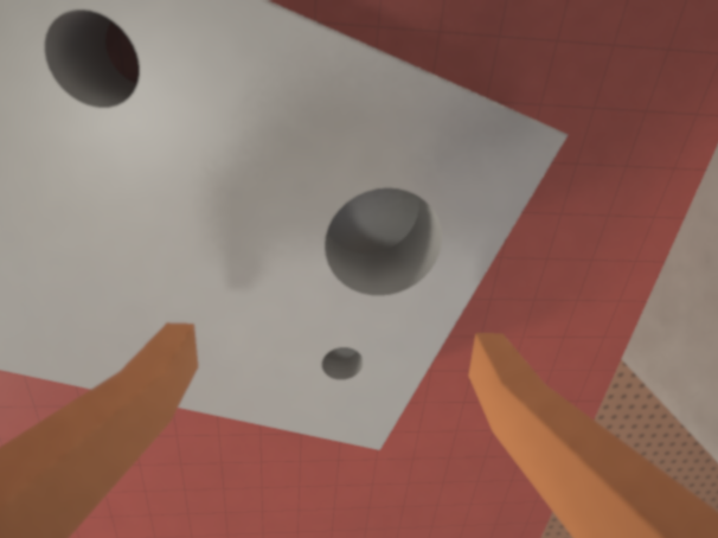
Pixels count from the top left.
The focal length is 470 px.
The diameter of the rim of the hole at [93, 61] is 1.8 cm.
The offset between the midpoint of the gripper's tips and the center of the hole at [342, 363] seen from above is 2.9 cm.
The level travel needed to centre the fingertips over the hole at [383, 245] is 1.8 cm.
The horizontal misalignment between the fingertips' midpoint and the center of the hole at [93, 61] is 7.2 cm.
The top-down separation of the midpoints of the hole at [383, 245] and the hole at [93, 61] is 7.6 cm.
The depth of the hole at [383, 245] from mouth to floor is 2.7 cm.
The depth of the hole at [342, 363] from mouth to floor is 1.0 cm.
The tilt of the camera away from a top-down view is 29°.
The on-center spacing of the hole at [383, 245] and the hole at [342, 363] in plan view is 4.0 cm.
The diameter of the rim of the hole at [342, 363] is 1.3 cm.
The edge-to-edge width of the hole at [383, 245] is 3.1 cm.
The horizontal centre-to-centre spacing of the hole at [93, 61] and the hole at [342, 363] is 9.7 cm.
